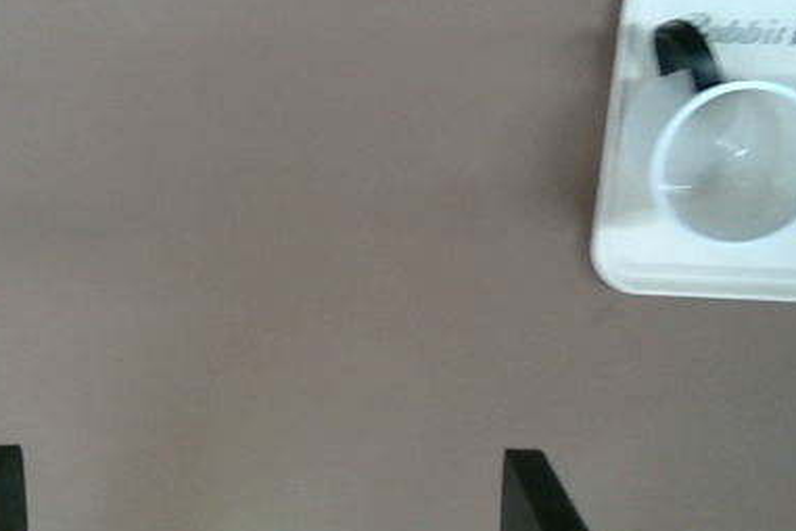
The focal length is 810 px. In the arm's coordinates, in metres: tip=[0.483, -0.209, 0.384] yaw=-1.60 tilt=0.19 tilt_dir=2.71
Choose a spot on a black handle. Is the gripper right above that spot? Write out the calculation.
Black handle: at (680, 47)
Where the gripper would land: (340, 129)
Error right in the picture ≈ 0.191 m
Error up in the picture ≈ 0.057 m
Picture right, in the arm's axes = (cos(yaw), sin(yaw)) = (cos(-1.60), sin(-1.60)) = (-0.029, -1.000)
Picture up, in the arm's axes = (-sin(yaw), cos(yaw)) = (1.000, -0.029)
Move = error right × picture right + error up × picture up = 0.191 × (-0.029, -1.000) + 0.057 × (1.000, -0.029) = (0.051, -0.193) m
New position = tip + move = (0.483, -0.209) + (0.051, -0.193) = (0.534, -0.402) m
Distance to move = √(0.051² + (-0.193)²) = 0.200 m
Lined up (within 0.02 m)? 0.200 ≥ 0.02, so no
